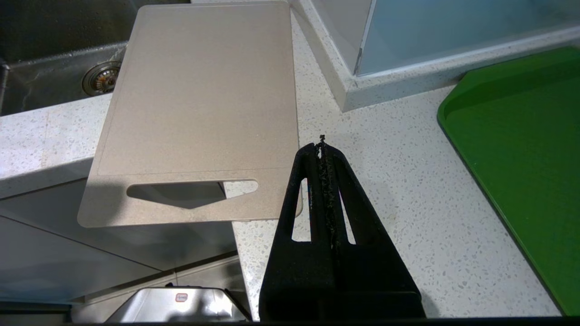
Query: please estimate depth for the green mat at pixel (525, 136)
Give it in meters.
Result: 0.37
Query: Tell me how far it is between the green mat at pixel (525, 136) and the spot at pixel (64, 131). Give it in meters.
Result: 0.60
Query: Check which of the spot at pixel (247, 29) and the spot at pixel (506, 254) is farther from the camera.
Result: spot at pixel (247, 29)
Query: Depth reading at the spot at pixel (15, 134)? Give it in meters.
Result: 0.39
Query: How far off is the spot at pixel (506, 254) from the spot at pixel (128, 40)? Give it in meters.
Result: 0.91
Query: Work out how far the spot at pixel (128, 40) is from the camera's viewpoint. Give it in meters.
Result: 0.77
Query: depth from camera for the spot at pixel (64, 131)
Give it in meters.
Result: 0.39
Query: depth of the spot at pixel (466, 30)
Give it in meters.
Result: 0.34
